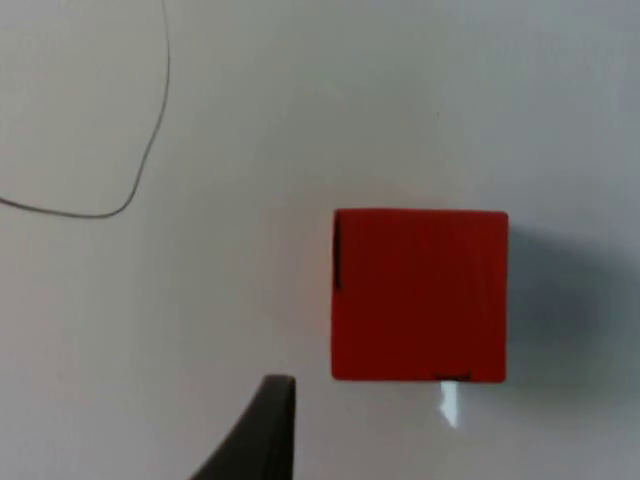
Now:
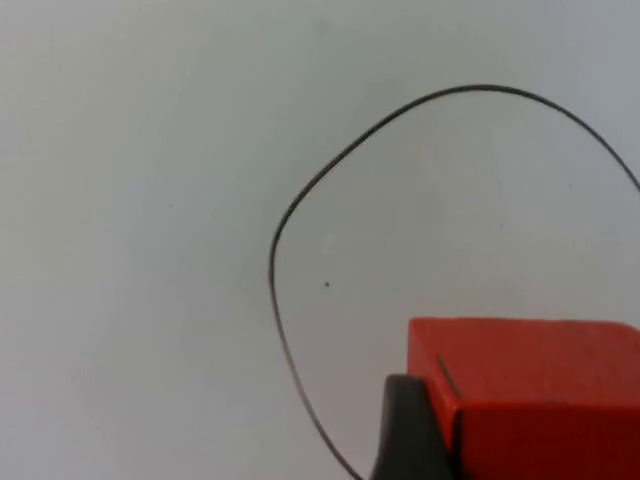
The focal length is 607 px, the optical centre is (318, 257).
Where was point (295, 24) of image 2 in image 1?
out of view
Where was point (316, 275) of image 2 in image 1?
out of view
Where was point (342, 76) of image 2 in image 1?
out of view
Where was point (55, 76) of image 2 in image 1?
out of view
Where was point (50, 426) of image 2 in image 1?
out of view
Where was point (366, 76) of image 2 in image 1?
out of view
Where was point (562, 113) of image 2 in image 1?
out of view
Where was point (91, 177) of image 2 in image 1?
out of view
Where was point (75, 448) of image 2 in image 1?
out of view
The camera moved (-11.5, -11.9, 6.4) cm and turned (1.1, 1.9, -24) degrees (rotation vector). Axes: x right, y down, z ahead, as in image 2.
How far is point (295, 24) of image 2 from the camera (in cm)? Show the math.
In image 1: out of view, so can't triangulate
Depth: about 16.9 cm
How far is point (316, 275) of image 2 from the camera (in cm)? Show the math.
In image 1: out of view, so can't triangulate
Depth: about 16.7 cm
